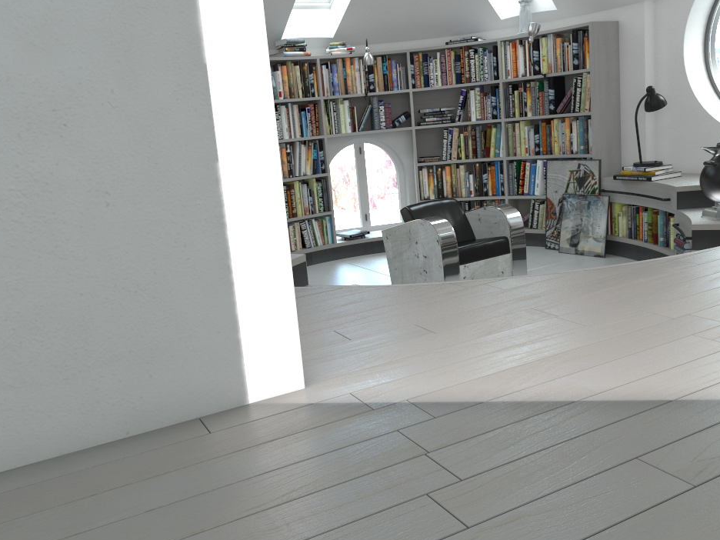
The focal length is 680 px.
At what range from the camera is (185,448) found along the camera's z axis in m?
1.57

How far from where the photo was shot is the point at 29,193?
4.83 ft

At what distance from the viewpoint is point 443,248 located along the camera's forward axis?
4.77 meters

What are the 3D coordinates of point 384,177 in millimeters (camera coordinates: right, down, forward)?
(1223, -4687, 34348)

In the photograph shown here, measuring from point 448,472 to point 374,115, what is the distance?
5.92 meters

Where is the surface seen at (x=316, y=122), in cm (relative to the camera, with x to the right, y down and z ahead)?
(-44, -148, 681)

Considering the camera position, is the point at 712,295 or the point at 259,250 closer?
the point at 259,250

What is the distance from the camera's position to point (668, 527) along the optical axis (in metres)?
1.14

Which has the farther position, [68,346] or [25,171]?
[68,346]

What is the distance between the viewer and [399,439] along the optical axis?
1523 millimetres

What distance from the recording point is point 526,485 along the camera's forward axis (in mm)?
1301

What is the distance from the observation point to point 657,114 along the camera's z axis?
19.8ft

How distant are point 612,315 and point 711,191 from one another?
2.85 meters

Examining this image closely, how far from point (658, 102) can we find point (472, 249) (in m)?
2.17

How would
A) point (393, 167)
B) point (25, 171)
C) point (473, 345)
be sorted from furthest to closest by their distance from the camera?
point (393, 167) → point (473, 345) → point (25, 171)

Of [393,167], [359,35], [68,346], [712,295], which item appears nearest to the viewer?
[68,346]

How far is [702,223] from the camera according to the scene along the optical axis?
4.54 meters

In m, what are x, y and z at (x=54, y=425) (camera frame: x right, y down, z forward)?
(-0.70, 0.36, 1.57)

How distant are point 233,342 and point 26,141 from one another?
2.22 feet

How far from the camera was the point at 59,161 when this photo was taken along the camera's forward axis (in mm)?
1489

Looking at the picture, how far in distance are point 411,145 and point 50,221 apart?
6.12m

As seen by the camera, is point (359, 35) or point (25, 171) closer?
point (25, 171)

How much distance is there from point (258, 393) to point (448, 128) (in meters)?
5.88
